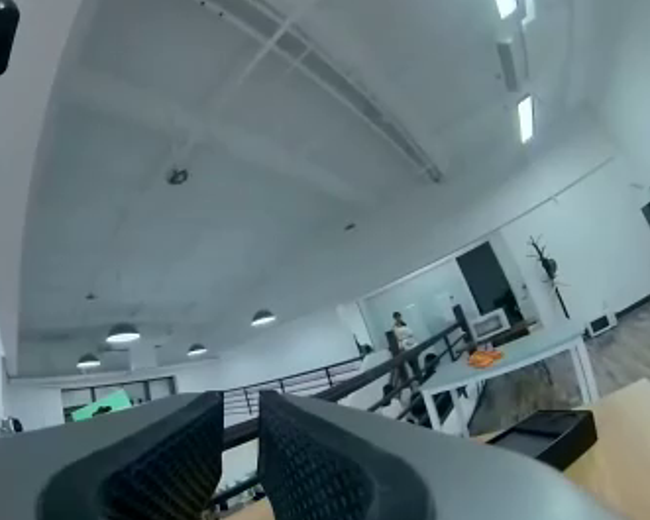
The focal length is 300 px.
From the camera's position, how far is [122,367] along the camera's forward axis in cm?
607.2

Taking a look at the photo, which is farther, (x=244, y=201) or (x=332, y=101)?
(x=244, y=201)

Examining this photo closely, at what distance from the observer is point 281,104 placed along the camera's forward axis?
272.6cm

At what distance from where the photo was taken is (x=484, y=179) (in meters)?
5.211

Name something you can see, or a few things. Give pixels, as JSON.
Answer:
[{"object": "open box", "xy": [546, 432]}]

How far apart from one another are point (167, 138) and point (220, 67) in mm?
894

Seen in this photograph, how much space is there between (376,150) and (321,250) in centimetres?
304.0

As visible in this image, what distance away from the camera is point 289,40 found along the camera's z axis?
2082 millimetres

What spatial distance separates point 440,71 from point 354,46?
4.140ft

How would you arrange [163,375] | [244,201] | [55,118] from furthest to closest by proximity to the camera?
1. [163,375]
2. [244,201]
3. [55,118]

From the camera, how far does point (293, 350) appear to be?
7425mm

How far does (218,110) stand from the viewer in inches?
92.94

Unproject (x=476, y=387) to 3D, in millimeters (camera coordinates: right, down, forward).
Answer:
(2009, 1613, 3737)

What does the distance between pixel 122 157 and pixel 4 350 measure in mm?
3483

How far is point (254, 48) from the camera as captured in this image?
6.697 ft

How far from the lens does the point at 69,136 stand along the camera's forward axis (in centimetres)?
185.9

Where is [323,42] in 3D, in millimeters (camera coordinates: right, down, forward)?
(82, -1835, 2220)
